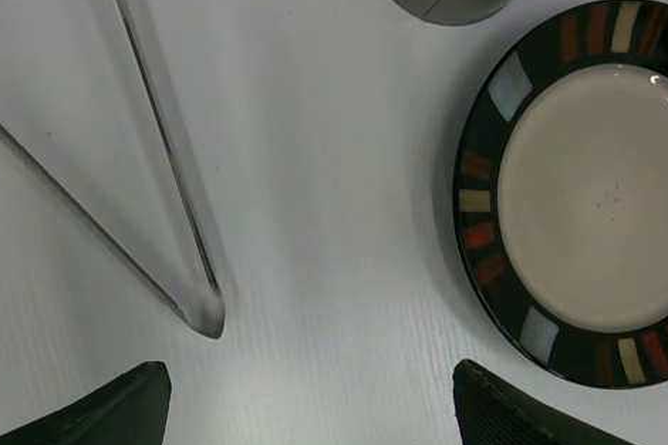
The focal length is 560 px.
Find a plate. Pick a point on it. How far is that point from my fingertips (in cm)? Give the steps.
Where the fingertips would meet: at (306, 375), depth ≈ 14.9 cm
Plate: at (603, 168), depth ≈ 33.1 cm
Ahead = object depth − fingertip depth = 33.1 − 14.9 = 18.2 cm
Right of the fingertips ≈ 18.0 cm
Down from the fingertips ≈ -10.0 cm
Distance = √(ahead² + right² + down²) = √(18.2² + 18.0² + (-10.0)²) = 27.5 cm
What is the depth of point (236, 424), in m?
0.31
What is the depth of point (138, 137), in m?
0.29
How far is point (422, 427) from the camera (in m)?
0.33
